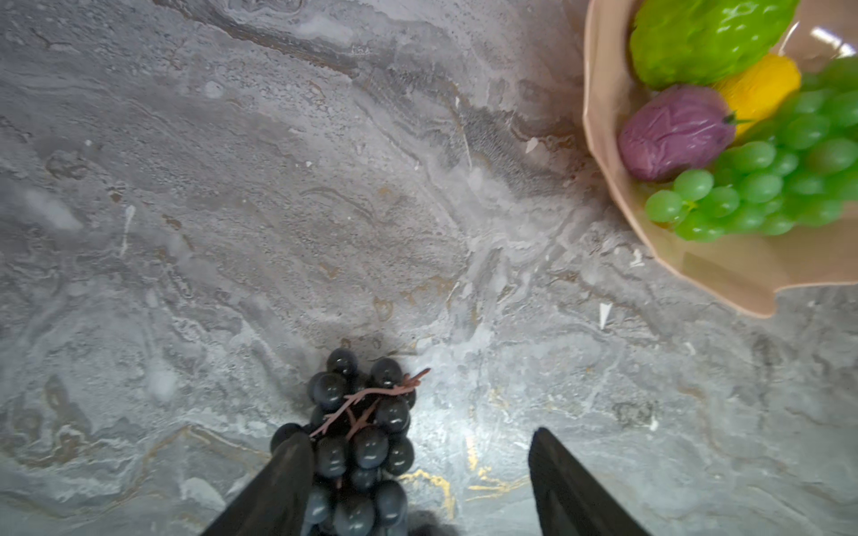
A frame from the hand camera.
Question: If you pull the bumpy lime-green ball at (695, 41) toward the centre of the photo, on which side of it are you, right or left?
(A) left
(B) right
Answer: (A)

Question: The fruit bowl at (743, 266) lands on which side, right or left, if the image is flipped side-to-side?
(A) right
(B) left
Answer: (B)

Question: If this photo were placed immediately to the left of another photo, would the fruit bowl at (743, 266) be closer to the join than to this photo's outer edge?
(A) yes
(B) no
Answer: (A)

